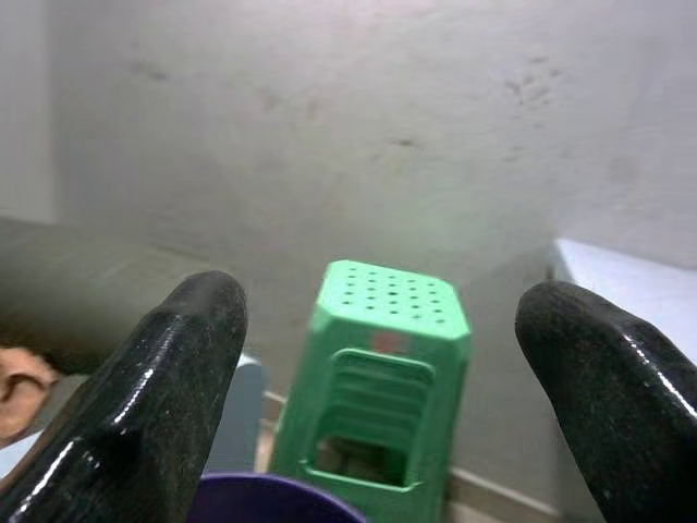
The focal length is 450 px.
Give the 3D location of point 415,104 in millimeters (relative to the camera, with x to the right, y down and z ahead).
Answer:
(129, -321, 897)

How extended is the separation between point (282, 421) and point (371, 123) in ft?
2.022

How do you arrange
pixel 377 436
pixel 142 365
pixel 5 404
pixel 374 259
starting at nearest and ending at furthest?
pixel 142 365, pixel 5 404, pixel 377 436, pixel 374 259

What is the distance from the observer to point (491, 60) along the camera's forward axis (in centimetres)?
85.1

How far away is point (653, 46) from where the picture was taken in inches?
31.79

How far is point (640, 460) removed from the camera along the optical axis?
6.4 centimetres

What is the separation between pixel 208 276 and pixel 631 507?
8.5 centimetres

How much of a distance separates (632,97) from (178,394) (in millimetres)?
994

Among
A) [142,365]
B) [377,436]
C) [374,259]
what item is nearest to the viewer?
[142,365]

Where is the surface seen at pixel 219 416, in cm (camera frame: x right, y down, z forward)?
(-2.6, 3.1, 8.7)

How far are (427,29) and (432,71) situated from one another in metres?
0.078

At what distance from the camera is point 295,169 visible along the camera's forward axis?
100.5 cm

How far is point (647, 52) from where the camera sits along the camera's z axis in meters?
0.810

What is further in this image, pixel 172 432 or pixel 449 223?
pixel 449 223

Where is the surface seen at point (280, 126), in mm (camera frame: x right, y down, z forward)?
(-161, -302, 989)

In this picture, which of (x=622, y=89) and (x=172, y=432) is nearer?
(x=172, y=432)

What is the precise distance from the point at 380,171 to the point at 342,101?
0.549 feet

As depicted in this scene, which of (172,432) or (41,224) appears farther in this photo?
(41,224)

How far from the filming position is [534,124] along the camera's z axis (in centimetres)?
85.8

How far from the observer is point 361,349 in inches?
29.14

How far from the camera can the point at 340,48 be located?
909 mm

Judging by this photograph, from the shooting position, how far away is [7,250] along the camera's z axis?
829mm

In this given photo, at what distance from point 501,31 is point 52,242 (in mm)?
957
